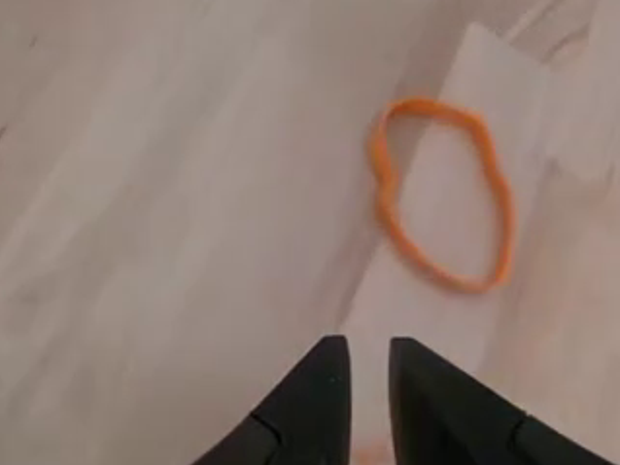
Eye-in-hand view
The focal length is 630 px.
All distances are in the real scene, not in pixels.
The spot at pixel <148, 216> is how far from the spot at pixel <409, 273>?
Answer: Approximately 0.080 meters.
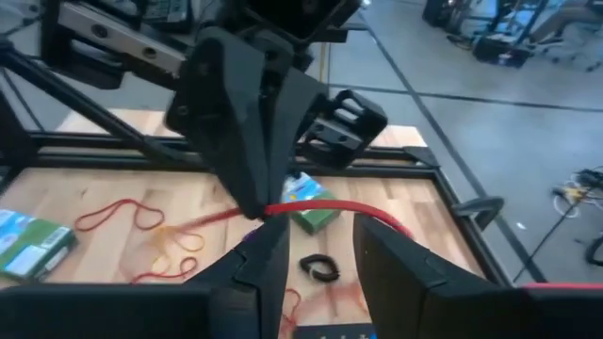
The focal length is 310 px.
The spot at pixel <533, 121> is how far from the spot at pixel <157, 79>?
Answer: Approximately 3.449 meters.
